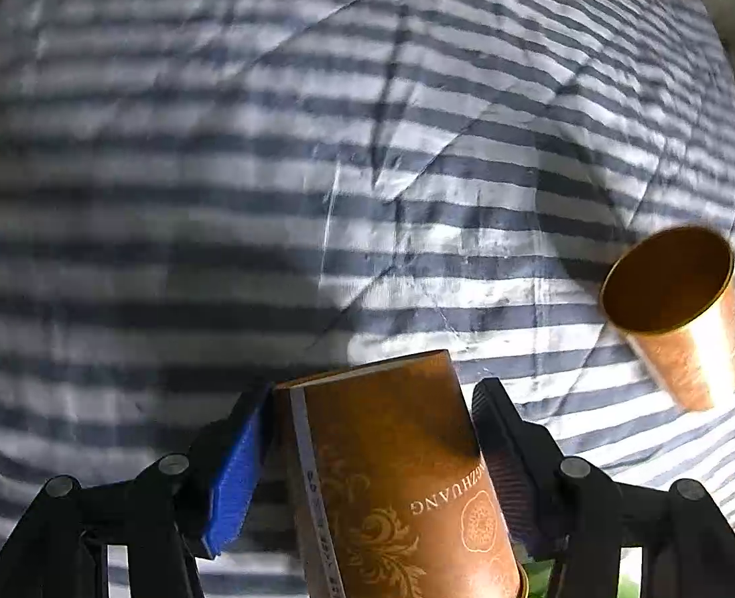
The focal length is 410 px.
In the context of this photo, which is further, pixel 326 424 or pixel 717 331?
pixel 717 331

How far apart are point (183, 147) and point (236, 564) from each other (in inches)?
6.39

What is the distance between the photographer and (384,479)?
3.58 inches

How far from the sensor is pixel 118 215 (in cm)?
13.1

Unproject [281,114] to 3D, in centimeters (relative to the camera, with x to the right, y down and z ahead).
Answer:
(-3.5, -7.3, 15.1)

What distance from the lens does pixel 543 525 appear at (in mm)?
64

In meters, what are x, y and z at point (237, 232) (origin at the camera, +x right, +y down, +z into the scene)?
(-0.047, -0.023, 0.143)

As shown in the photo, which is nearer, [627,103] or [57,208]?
[57,208]

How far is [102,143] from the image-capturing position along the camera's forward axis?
0.130m

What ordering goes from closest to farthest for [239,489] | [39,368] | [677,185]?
[239,489] < [39,368] < [677,185]

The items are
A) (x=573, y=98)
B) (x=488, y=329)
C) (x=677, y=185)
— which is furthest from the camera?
(x=677, y=185)

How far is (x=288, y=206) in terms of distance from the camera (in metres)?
0.148

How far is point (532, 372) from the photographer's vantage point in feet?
0.571

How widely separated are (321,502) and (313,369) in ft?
0.200

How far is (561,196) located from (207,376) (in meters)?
0.179

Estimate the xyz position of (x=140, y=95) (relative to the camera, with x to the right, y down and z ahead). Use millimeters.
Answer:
(-94, -82, 135)

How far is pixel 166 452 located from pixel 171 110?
13.0 cm

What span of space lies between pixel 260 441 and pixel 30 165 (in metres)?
0.144

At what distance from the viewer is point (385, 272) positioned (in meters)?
0.157

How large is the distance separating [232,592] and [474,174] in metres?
0.205

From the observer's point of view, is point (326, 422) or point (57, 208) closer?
point (326, 422)

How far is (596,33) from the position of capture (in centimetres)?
21.8

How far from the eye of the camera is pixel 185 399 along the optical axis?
133 mm
